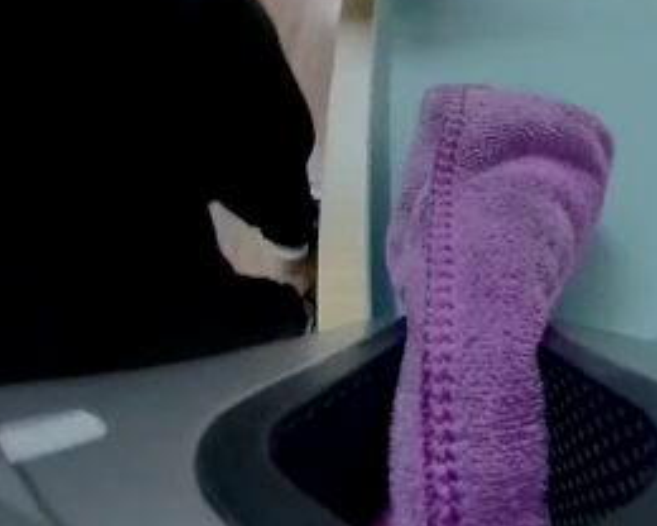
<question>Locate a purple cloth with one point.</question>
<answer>(x=496, y=233)</answer>
